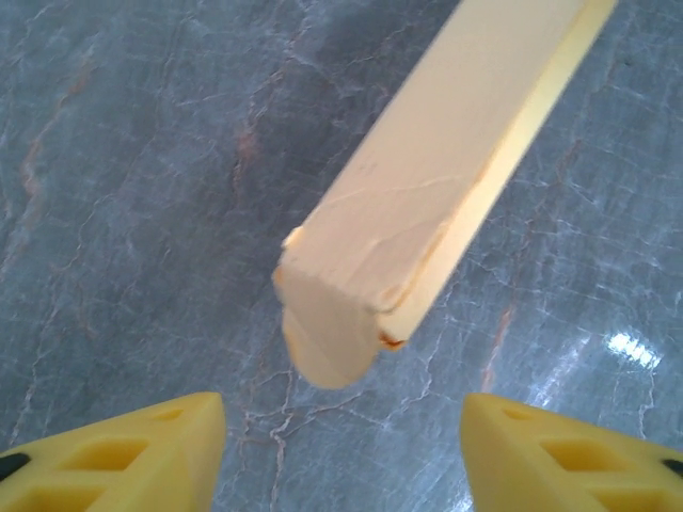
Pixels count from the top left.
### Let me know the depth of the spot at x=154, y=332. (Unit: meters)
0.207 m

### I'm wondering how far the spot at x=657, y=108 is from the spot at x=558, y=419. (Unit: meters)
0.265 m

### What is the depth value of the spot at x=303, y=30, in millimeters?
248 mm

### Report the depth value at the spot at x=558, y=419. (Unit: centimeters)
7.6 cm

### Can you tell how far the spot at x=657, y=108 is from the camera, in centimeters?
25.4 cm

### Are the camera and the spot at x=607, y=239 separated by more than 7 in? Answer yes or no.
Yes

